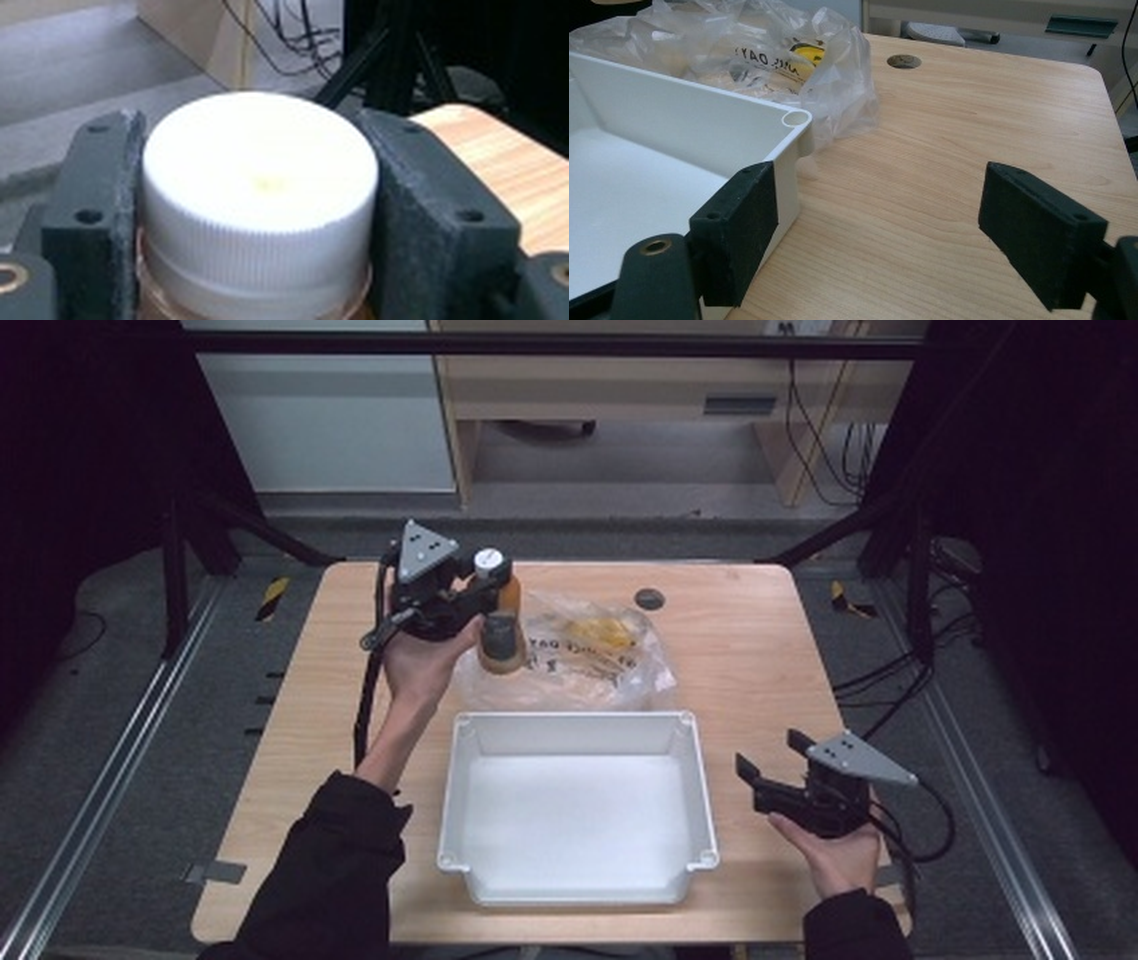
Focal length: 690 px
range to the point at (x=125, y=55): 1.92m
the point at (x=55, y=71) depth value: 1.82m
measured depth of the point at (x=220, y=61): 1.81m
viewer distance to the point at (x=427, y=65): 1.56m
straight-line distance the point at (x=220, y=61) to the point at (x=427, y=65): 0.54m
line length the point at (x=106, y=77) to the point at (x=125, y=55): 0.13m
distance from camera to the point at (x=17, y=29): 1.99m
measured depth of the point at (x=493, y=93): 1.73m
